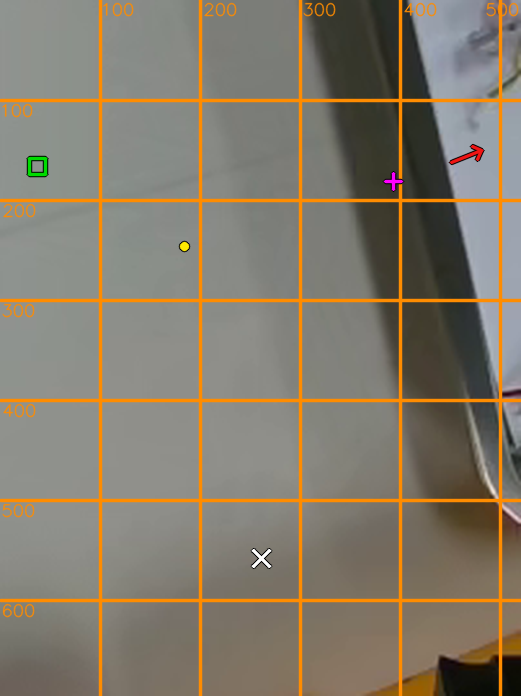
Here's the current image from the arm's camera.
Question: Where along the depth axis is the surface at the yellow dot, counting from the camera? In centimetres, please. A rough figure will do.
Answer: about 28cm

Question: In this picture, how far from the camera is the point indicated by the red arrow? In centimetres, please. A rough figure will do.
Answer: about 31cm

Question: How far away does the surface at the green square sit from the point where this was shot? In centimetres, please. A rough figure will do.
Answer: about 26cm

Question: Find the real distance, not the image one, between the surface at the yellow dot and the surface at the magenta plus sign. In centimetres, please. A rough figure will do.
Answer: about 7cm

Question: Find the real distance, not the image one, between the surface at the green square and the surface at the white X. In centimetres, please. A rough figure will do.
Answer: about 14cm

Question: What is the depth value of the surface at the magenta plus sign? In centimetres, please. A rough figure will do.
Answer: about 30cm

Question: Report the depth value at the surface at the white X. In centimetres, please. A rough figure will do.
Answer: about 32cm

